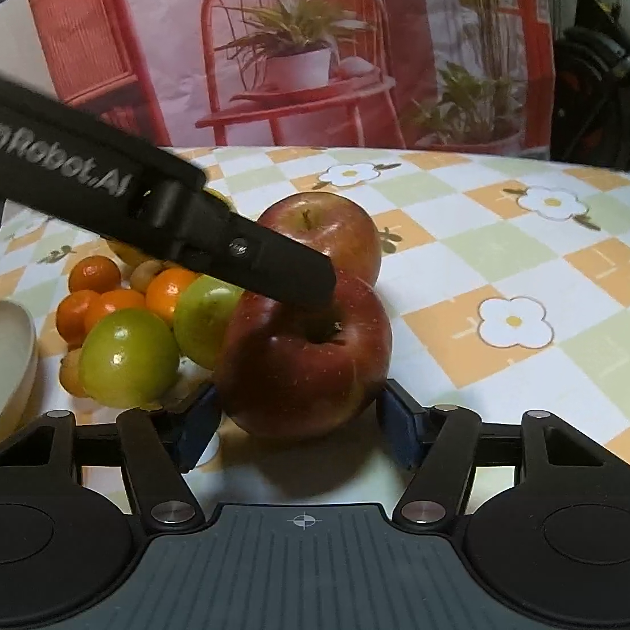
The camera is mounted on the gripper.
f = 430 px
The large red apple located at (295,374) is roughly 0.039 meters across.
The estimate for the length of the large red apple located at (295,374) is 0.057 meters.
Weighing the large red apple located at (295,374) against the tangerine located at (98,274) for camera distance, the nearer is the large red apple.
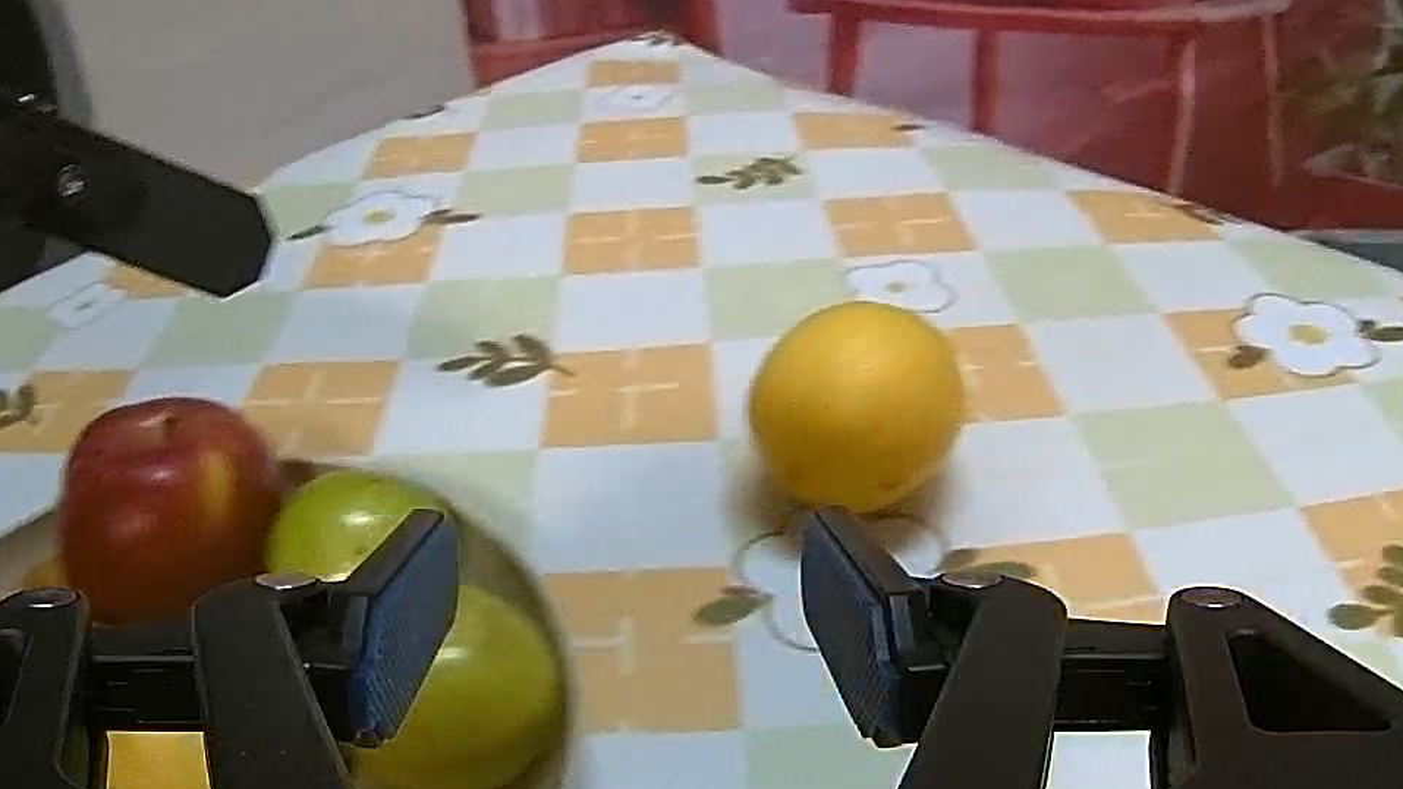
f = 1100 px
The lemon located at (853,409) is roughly 0.056 meters across.
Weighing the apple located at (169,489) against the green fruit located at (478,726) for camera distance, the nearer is the green fruit.
